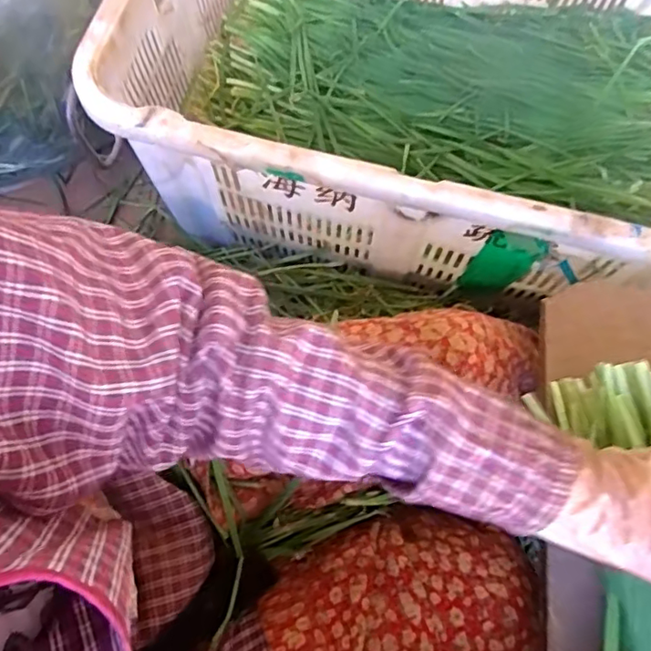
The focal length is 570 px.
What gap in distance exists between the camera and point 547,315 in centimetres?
44.7

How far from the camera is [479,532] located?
1.557 feet

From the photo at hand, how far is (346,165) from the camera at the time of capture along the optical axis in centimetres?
48.7

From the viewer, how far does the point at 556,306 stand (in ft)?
1.47

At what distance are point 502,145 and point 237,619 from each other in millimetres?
603

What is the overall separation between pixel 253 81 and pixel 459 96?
0.27m

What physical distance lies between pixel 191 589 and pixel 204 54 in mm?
650

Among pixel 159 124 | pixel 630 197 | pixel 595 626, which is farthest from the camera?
pixel 630 197

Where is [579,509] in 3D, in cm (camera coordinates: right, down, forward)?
(11.2, 8.2, 26.6)

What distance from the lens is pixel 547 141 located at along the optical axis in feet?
2.37

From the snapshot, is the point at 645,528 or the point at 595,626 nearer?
the point at 645,528

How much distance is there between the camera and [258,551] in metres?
0.46

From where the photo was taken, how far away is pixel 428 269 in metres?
0.64

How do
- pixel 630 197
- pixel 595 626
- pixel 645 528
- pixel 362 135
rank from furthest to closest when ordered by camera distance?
pixel 362 135
pixel 630 197
pixel 595 626
pixel 645 528

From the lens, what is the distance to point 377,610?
408 millimetres

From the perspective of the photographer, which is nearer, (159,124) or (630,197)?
(159,124)

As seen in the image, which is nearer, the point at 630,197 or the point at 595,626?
the point at 595,626

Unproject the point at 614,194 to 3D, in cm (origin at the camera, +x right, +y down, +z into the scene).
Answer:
(31.7, -14.6, 66.0)

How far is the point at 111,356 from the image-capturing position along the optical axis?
240 millimetres

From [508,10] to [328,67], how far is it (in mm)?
285

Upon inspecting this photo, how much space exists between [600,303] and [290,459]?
0.918 feet

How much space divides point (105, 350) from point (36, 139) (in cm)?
60.8

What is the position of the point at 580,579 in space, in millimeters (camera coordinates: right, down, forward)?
(155, 156, 367)
